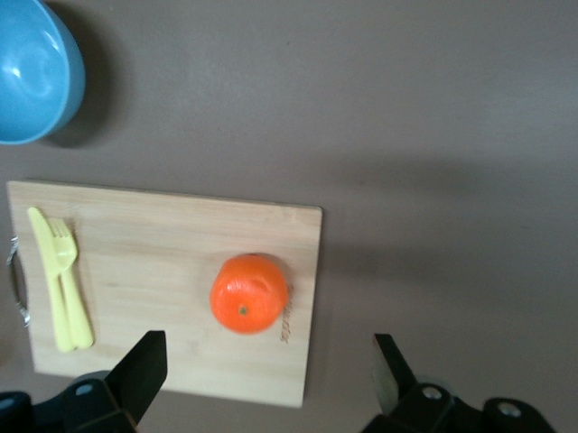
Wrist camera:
Quick one: depth of the blue bowl?
33.0 centimetres

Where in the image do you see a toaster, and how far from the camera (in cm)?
Not in view

Point <143, 179> or the orange, farther from camera?
Point <143, 179>

